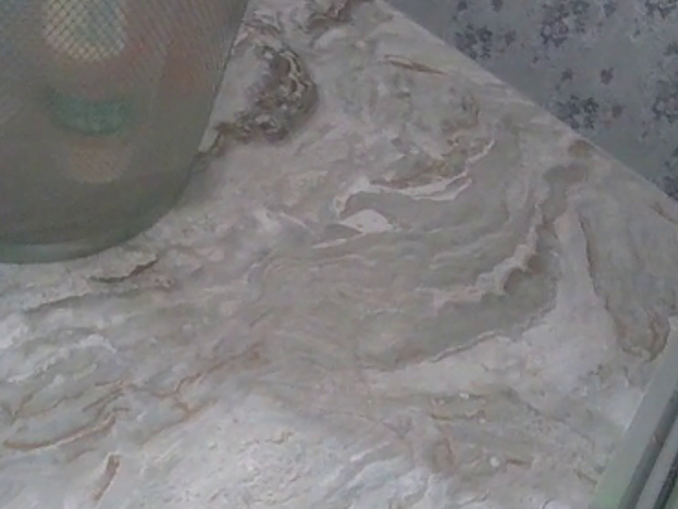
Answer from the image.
> pixel 184,291 vs pixel 632,386, which is further away
Pixel 632,386.
> If you stretched a string from pixel 405,463 straight to pixel 169,76, how long would it be?
22.6cm.
> For the log: distance between pixel 105,70 and pixel 72,214?
9.2cm.
> Say the depth of pixel 105,70.
29.8cm.
> How far does the camera sit from pixel 129,230?
39.8cm.
> Find out if pixel 405,463 is farther than 20cm from the camera
(Y/N)
Y.
